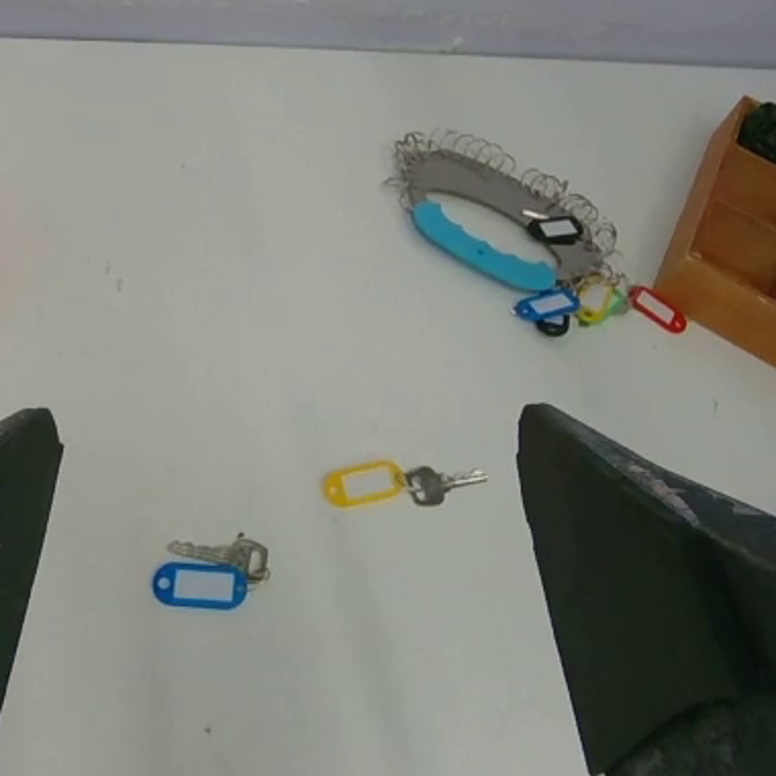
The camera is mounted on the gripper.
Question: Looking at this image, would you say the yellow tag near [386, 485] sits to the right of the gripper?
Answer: yes

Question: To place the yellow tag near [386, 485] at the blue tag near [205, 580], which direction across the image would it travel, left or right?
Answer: left

